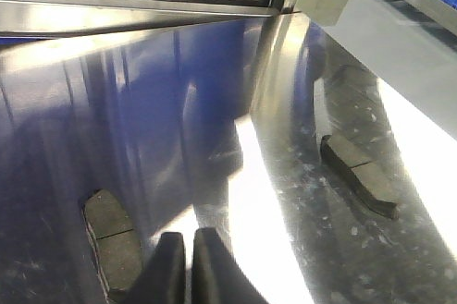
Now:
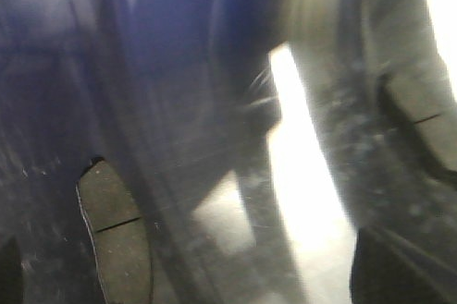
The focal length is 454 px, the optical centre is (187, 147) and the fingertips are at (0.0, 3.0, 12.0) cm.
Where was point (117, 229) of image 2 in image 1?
[115, 237]
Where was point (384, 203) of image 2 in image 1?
[329, 226]
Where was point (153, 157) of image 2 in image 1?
[142, 190]
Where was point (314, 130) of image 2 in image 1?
[268, 175]
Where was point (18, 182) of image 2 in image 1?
[35, 206]
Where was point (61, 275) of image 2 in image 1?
[68, 272]
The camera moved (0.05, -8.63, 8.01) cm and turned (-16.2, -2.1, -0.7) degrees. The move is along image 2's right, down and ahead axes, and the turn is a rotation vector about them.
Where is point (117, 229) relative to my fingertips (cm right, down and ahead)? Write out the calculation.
Same point in image 1: (115, 237)
Lens distortion: small
With the camera's turn undone = (115, 237) rotated by (16.2, 2.1, 0.7) degrees = (133, 106)
Parallax in y = 106 - 229 = -123 px
Pixels from centre = 106 - 147 = -41 px
Depth = (focal length × move down - pixels from centre × move ahead) / parallax = (454 × (-8.63) - (-41) × 8.01) / (-123) = (-3918.02 - (-328.41)) / (-123) = -3589.61 / (-123) = 29.2 cm
Right of the camera = (x - centre x) × depth / focal length = (117 - 187) × 29.2 / 454 = -4.5 cm
Down from the camera = (y - centre y) × depth / focal length = (229 - 147) × 29.2 / 454 = 5.3 cm
From the fingertips = (right, down, depth) - fingertips = (-4.5, 5.3, 29.2) - (0.0, 3.0, 12.0) = (-4.5, 2.3, 17.2) cm
If I closed now, would that point be between the fingertips? no
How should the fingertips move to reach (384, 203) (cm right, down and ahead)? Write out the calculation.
Same point in image 1: (329, 226)
Lens distortion: small
With the camera's turn undone = (329, 226) rotated by (16.2, 2.1, 0.7) degrees = (346, 99)
Parallax in y = 99 - 203 = -104 px
Pixels from centre = 99 - 147 = -48 px
Depth = (focal length × move down - pixels from centre × move ahead) / parallax = (454 × (-8.63) - (-48) × 8.01) / (-104) = (-3918.02 - (-384.48)) / (-104) = -3533.54 / (-104) = 34.0 cm
Right of the camera ≈ 14.6 cm
Down from the camera ≈ 4.2 cm
From the fingertips = (right, down, depth) - fingertips = (14.6, 4.2, 34.0) - (0.0, 3.0, 12.0) = (14.6, 1.2, 22.0) cm
If I closed now, would that point be between the fingertips? no
